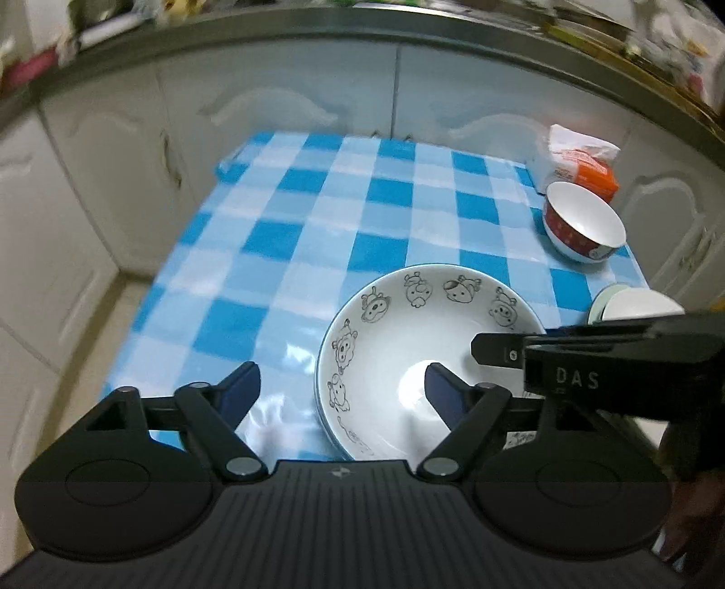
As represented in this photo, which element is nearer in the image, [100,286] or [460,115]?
[460,115]

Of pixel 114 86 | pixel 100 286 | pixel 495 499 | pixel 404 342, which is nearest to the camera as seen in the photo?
pixel 495 499

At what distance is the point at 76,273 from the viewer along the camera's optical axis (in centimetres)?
64.3

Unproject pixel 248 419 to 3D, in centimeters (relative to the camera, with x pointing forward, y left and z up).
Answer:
(21.4, 7.0, -9.5)

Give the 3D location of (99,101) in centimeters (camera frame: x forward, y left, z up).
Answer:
(41.9, 47.0, 34.8)

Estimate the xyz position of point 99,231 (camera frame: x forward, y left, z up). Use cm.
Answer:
(70.7, 67.7, 14.7)

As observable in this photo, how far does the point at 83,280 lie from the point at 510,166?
3.251ft

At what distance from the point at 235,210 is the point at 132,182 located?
1.389 feet

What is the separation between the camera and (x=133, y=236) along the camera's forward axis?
0.723m

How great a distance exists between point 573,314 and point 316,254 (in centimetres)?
26.4

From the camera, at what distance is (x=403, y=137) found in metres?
0.460

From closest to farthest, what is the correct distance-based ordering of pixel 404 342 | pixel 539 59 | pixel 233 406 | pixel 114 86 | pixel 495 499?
pixel 495 499, pixel 233 406, pixel 404 342, pixel 539 59, pixel 114 86

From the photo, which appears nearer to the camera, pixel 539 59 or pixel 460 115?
pixel 539 59

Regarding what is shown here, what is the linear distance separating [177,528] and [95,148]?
2.535 ft

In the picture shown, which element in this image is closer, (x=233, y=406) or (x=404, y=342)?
(x=233, y=406)

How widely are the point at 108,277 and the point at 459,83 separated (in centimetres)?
96.9

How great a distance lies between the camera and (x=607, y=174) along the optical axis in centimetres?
34.3

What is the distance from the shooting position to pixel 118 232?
2.359ft

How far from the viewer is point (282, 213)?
1.160 feet

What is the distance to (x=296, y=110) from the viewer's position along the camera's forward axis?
1.468 ft

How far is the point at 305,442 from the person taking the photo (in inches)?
8.11

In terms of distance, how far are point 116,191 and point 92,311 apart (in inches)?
14.40

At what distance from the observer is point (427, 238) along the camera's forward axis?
1.091ft
